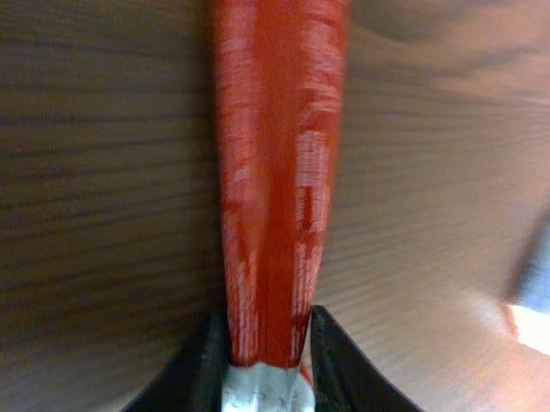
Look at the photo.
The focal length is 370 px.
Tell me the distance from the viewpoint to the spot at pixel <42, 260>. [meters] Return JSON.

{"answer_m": 0.070}

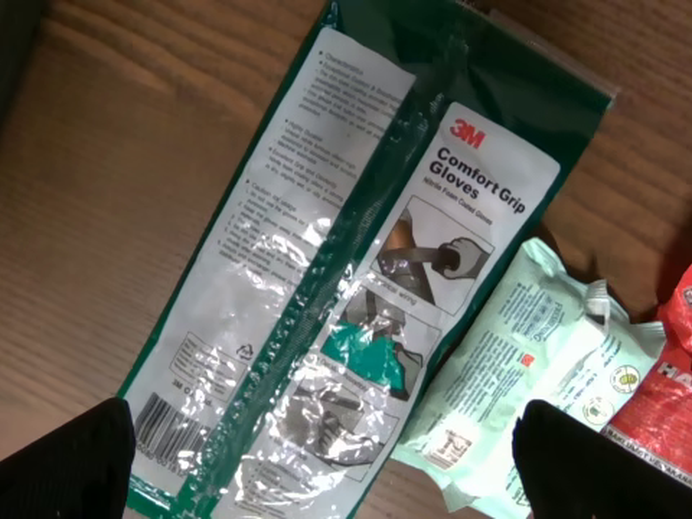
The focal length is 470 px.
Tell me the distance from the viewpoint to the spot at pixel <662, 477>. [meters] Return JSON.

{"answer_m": 0.066}

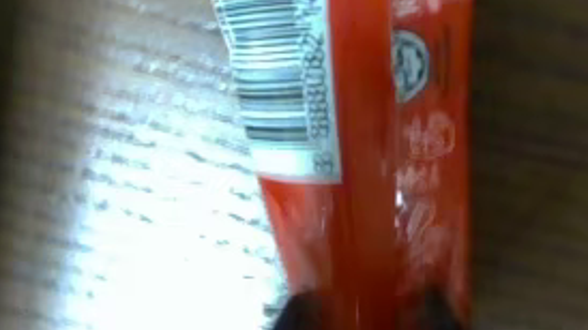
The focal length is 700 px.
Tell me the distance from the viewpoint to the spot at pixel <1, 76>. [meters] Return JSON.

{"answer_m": 0.104}

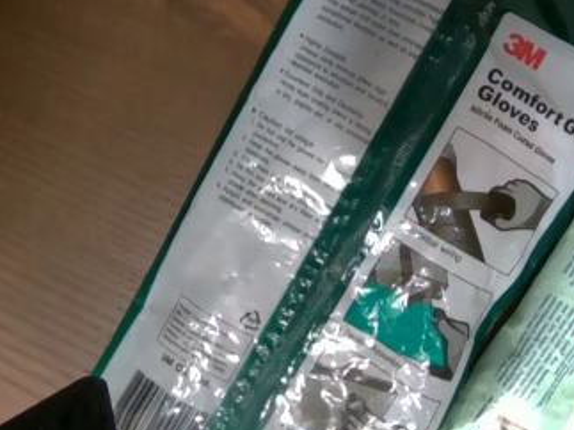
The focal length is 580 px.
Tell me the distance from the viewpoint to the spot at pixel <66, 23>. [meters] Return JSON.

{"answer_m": 0.241}

